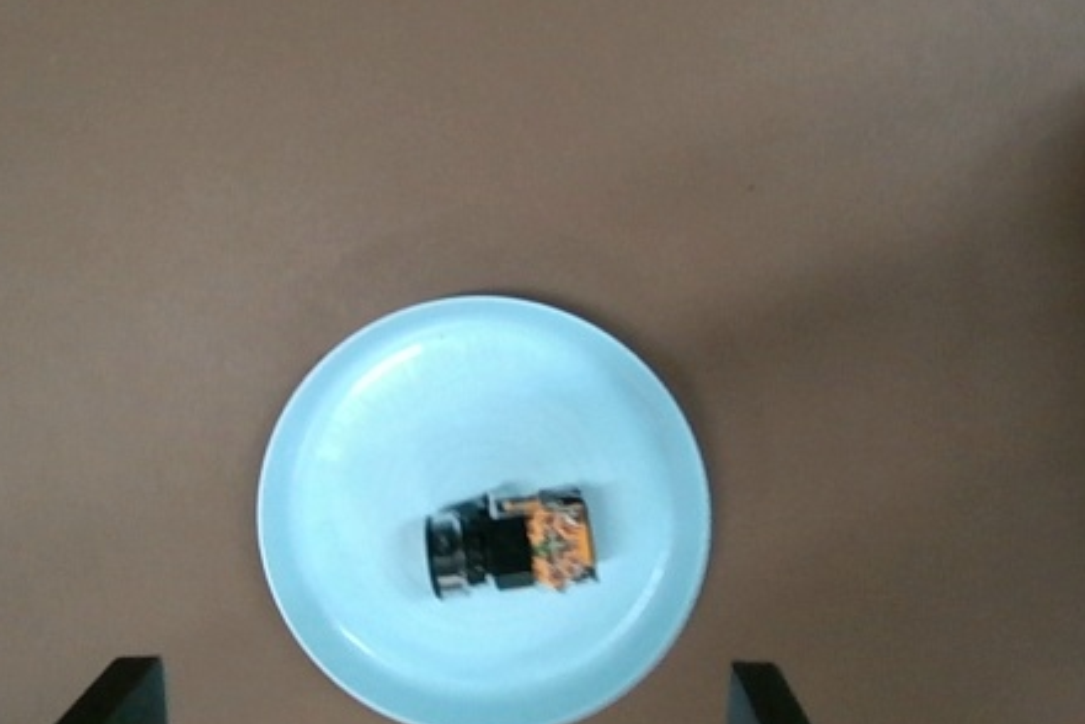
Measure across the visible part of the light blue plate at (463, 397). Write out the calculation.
Actual size ≈ 18.6 cm
Edges: (259, 517), (709, 517)
Size in pixels = 709 − 259 = 450 px
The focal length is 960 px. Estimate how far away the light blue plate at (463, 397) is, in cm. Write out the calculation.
Distance = focal length × actual size / size in pixels = 960 × 18.6 / 450 = 39.7 cm
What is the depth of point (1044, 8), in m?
0.383
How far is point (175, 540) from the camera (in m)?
0.415
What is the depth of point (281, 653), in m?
0.419
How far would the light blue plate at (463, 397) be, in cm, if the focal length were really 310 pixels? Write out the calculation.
Distance = focal length × actual size / size in pixels = 310 × 18.6 / 450 = 12.8 cm
